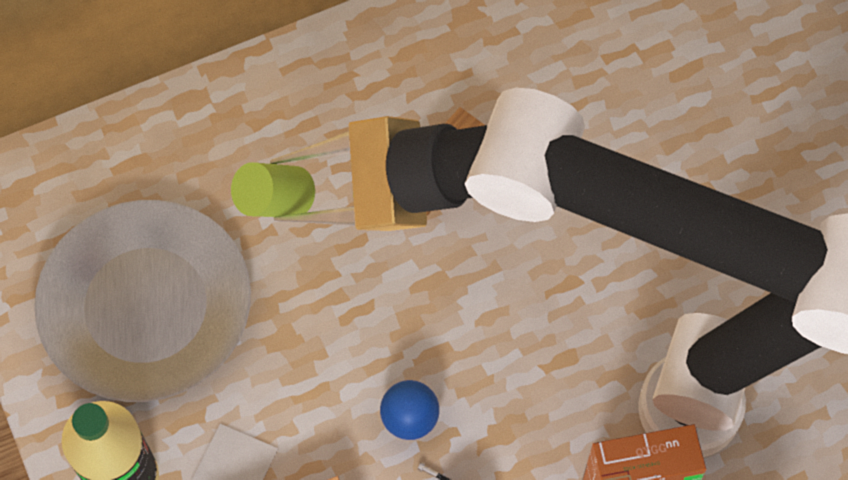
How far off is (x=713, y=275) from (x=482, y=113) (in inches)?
11.40

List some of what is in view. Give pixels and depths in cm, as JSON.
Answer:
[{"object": "ball", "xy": [409, 410], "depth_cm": 169.6}, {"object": "bottle", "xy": [107, 444], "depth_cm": 158.2}]

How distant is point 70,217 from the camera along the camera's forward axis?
1833mm

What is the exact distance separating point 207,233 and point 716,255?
0.606 m

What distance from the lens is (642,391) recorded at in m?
1.726

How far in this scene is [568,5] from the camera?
1923 mm

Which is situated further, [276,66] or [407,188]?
[276,66]

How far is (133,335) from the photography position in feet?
5.841

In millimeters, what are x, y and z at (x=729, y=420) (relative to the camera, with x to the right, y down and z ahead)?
(271, 160, 1616)

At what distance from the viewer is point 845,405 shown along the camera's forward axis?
1.753 meters

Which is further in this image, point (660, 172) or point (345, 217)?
point (345, 217)

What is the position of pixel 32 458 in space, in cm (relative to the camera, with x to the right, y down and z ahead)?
(-37.4, 20.9, 173.8)

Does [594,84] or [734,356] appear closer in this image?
[734,356]

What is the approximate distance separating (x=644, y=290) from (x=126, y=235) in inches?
20.40

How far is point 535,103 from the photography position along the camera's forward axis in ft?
4.767

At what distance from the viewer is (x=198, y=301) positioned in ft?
5.884

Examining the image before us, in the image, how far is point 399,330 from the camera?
1785 mm

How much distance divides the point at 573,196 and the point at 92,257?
58.5cm
